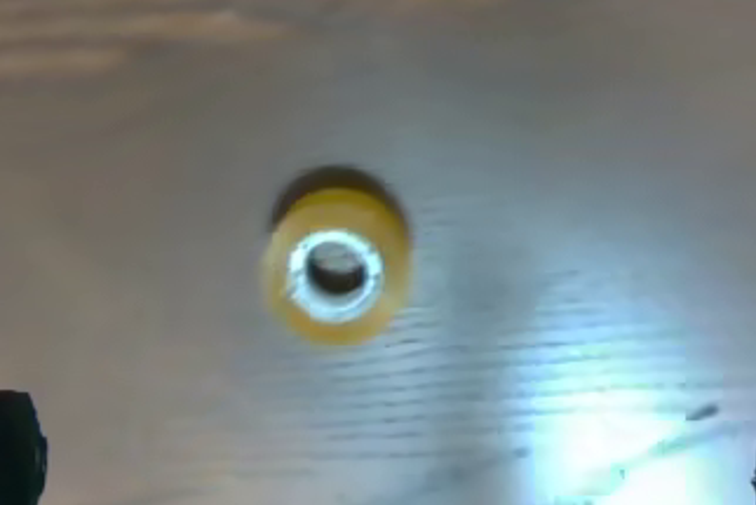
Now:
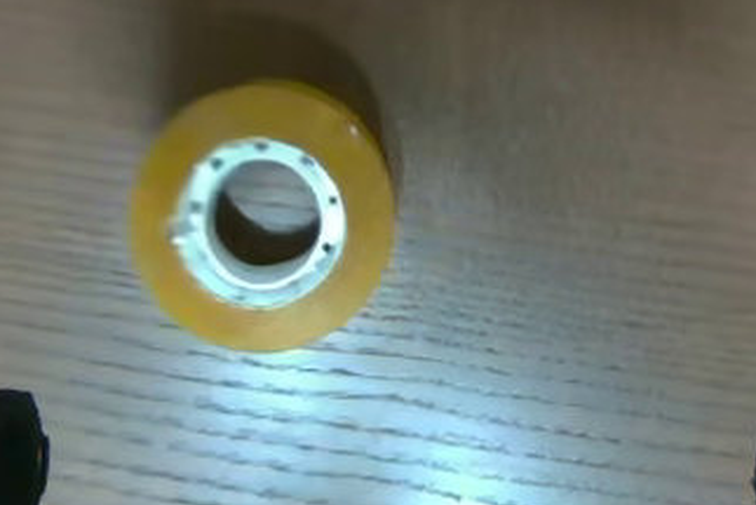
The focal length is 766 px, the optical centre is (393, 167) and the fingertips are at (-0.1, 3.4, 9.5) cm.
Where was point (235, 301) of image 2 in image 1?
[333, 320]
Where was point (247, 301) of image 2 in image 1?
[340, 318]
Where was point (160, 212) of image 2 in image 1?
[280, 282]
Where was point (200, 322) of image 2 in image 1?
[317, 335]
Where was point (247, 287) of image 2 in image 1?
[338, 311]
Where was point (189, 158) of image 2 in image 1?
[287, 250]
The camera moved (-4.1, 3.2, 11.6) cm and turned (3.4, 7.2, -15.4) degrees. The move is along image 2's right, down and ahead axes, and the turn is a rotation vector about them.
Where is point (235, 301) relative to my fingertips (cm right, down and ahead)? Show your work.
In image 1: (333, 320)
Lens distortion: small
Without the rotation = (333, 320) rotated by (-3.4, -7.2, 15.4) degrees = (188, 336)
Disparity in x = 188 - 235 = -47 px
Pixels from centre = 188 - 393 = -205 px
Depth = (focal length × move right - pixels from centre × move ahead) / disparity = (766 × (-4.1) - (-205) × 11.6) / (-47) = (-3140.6 - (-2378)) / (-47) = -762.6 / (-47) = 16.2 cm
Right of the camera = (x - centre x) × depth / focal length = (235 - 393) × 16.2 / 766 = -3.3 cm
Down from the camera = (y - centre y) × depth / focal length = (301 - 167) × 16.2 / 766 = 2.8 cm
From the fingertips = (right, down, depth) - fingertips = (-3.3, 2.8, 16.2) - (-0.1, 3.4, 9.5) = (-3.2, -0.6, 6.7) cm
Between the fingers? no
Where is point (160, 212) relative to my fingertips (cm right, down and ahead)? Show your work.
In image 1: (280, 282)
Lens distortion: small
Without the rotation = (280, 282) rotated by (-3.4, -7.2, 15.4) degrees = (145, 284)
Disparity in y = 284 - 212 = 72 px
Pixels from centre = 284 - 167 = 117 px
Depth = (focal length × move down - pixels from centre × move ahead) / disparity = (766 × 3.2 - 117 × 11.6) / 72 = (2451.2 - 1357.2) / 72 = 1094 / 72 = 15.2 cm
Right of the camera = (x - centre x) × depth / focal length = (160 - 393) × 15.2 / 766 = -4.6 cm
Down from the camera = (y - centre y) × depth / focal length = (212 - 167) × 15.2 / 766 = 0.9 cm
From the fingertips = (right, down, depth) - fingertips = (-4.6, 0.9, 15.2) - (-0.1, 3.4, 9.5) = (-4.5, -2.5, 5.7) cm
Between the fingers? no
